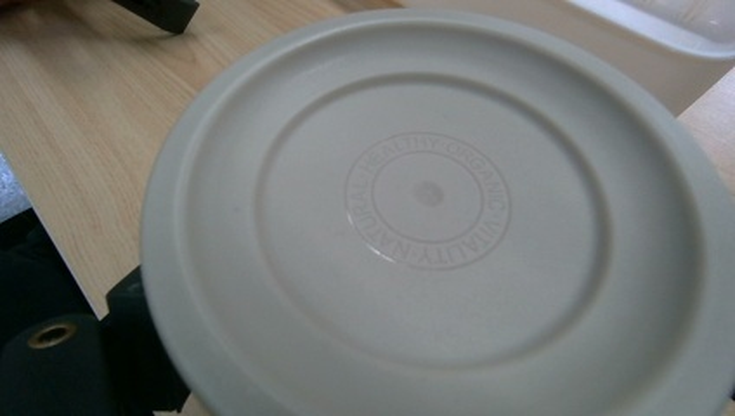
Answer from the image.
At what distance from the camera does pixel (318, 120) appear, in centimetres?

9 centimetres

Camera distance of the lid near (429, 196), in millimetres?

81 millimetres

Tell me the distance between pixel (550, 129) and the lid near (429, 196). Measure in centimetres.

4 centimetres

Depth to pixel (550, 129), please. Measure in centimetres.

9 centimetres

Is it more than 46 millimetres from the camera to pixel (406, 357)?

yes

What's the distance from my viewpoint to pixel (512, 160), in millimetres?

86 millimetres

